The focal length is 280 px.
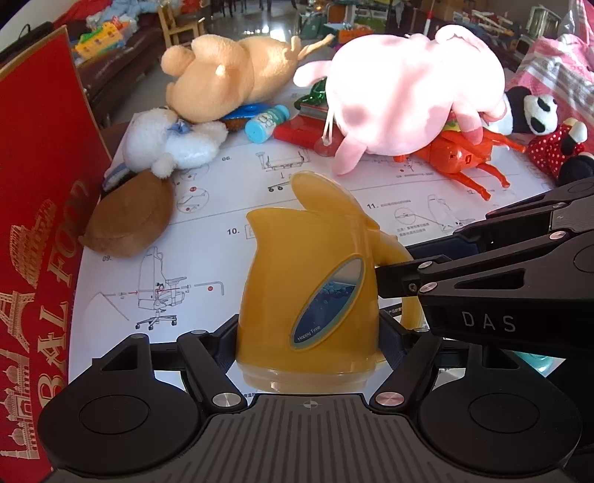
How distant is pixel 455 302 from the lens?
76 mm

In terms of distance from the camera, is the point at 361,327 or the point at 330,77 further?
the point at 330,77

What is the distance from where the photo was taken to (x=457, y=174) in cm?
27.7

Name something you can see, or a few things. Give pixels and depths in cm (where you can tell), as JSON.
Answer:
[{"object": "large pink plush", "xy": [412, 100], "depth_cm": 20.4}, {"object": "yellow toy kettle", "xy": [310, 297], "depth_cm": 11.2}, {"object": "brown plush", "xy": [130, 219], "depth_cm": 20.7}, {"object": "panda plush", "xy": [535, 112]}, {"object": "white instruction sheet", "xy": [208, 238], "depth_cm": 23.5}, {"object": "tan plush bear", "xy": [230, 74], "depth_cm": 23.2}]

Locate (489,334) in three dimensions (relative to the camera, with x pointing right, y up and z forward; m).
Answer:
(0.053, -0.024, 0.067)

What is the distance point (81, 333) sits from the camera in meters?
0.17

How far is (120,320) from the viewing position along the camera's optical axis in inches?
7.33

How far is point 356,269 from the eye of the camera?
0.12 metres

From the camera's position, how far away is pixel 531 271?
6.1cm

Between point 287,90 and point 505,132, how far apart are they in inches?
14.35

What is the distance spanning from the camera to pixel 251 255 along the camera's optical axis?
0.744 feet

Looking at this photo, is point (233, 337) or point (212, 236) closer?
point (233, 337)

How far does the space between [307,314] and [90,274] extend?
0.23 meters

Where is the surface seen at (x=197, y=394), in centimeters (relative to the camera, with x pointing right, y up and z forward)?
(-3.1, -3.9, 6.5)

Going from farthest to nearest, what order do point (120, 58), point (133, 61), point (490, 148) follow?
point (133, 61) → point (120, 58) → point (490, 148)

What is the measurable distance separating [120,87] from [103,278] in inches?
68.90

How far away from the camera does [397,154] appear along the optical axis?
25.9 centimetres

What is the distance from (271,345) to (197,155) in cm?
23.1
